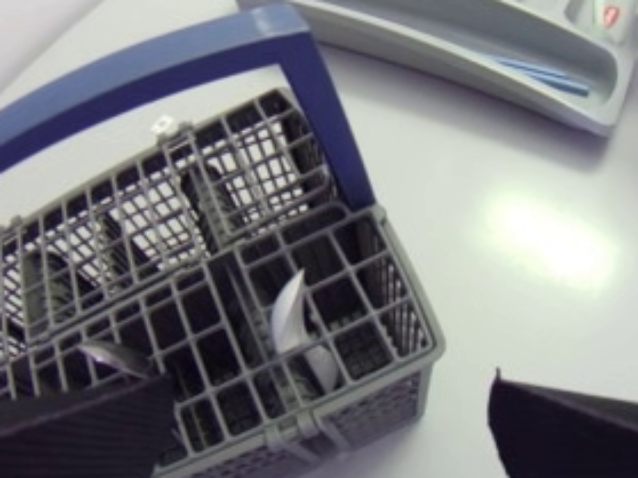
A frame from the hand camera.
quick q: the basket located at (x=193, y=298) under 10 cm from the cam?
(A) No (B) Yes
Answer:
A
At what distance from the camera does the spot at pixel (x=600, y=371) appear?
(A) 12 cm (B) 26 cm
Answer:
B
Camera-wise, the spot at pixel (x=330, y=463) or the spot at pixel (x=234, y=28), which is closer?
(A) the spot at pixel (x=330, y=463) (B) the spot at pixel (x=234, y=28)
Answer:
B
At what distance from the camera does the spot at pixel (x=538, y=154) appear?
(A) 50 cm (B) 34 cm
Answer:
B
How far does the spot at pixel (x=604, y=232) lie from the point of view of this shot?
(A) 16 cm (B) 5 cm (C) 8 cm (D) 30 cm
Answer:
D
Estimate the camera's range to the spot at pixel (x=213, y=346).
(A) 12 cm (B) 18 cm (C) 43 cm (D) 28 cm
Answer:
B
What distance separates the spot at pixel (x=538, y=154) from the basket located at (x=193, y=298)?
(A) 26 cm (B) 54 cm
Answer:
A
